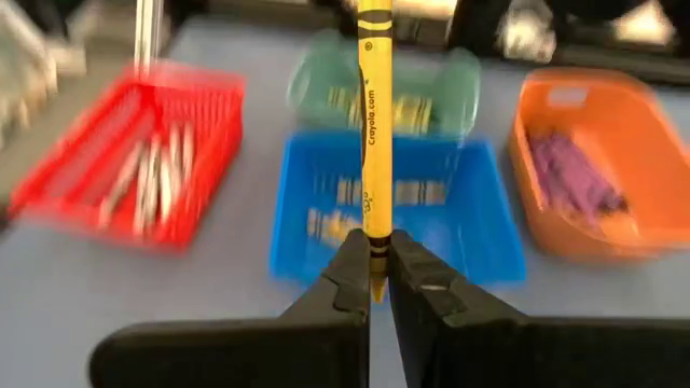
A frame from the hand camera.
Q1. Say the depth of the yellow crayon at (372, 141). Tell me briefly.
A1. That's 9.3 centimeters.

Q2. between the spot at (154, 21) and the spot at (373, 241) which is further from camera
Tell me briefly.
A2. The spot at (154, 21), it's more distant.

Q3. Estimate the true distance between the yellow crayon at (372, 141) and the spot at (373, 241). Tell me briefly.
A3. I'd say 2.8 centimeters.

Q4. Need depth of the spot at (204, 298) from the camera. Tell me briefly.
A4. It's about 25.0 centimeters away.

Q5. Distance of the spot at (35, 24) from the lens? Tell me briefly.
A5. The spot at (35, 24) sits about 160.3 centimeters away.

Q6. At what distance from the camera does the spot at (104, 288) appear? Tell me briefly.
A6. It's roughly 25.3 centimeters from the lens.

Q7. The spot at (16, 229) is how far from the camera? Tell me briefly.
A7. I'd estimate 28.2 centimeters.

